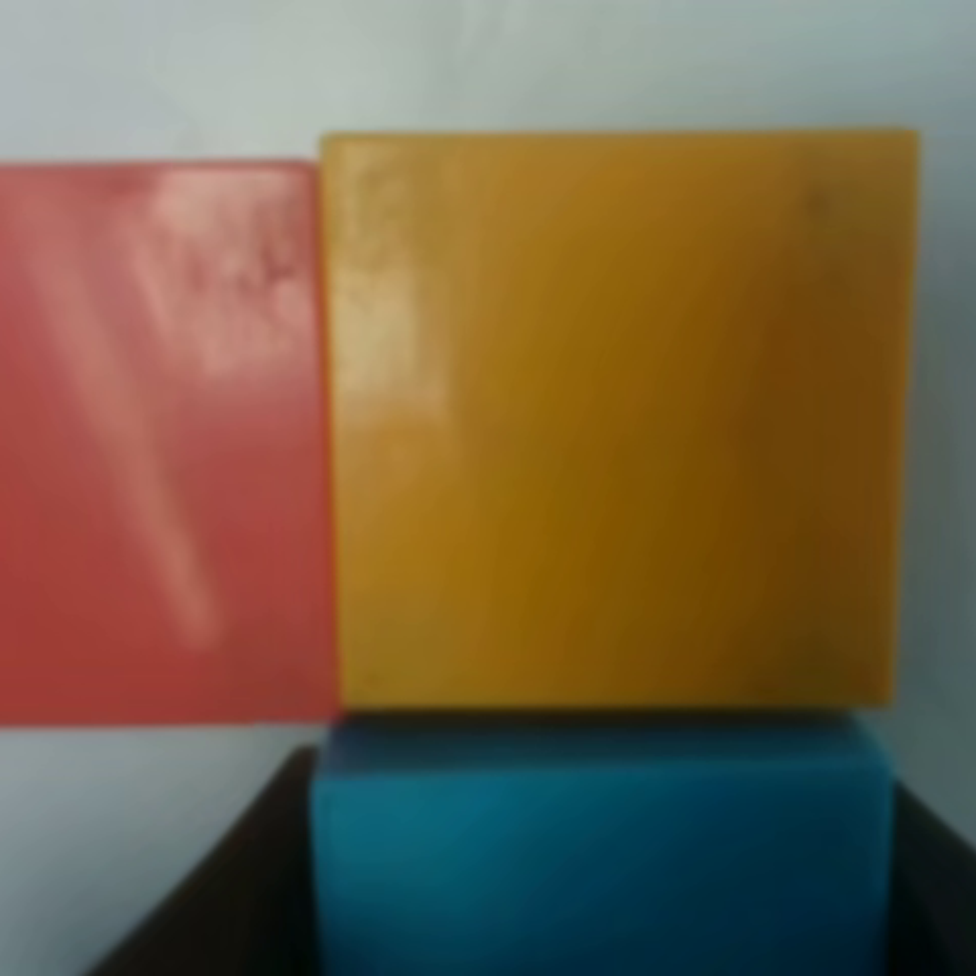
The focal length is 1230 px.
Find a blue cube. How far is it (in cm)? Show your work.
Position in the image: (600, 846)
Edges: (312, 846), (889, 846)
Apparent size = 889 - 312 = 577 px
Actual size ≈ 4.4 cm
Distance from the camera = focal length * actual size / apparent size = 1230 * 4.4 / 577 = 9.4 cm
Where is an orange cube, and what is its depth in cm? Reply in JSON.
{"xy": [617, 417], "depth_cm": 9.0}
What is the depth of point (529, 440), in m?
0.090
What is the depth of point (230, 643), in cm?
9.6
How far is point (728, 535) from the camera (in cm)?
9.2
